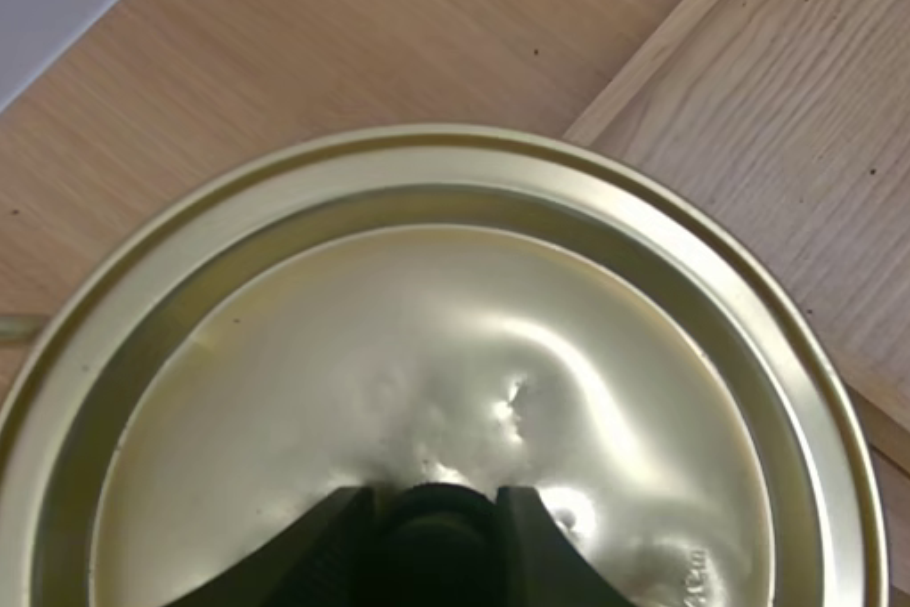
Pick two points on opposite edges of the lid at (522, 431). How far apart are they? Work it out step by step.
True size ≈ 16.3 cm
Edges: (17, 382), (868, 465)
Size in pixels = sqrt((868 - 17)^2 + (465 - 382)^2) = 855 px
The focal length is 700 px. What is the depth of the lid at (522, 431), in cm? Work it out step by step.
Depth = focal length * true size / size in pixels = 700 * 16.3 / 855 = 13.3 cm
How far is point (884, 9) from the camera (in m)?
0.228
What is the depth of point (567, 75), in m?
0.229
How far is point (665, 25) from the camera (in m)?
0.207
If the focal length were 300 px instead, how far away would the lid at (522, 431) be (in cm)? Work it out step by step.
Depth = focal length * true size / size in pixels = 300 * 16.3 / 855 = 5.7 cm
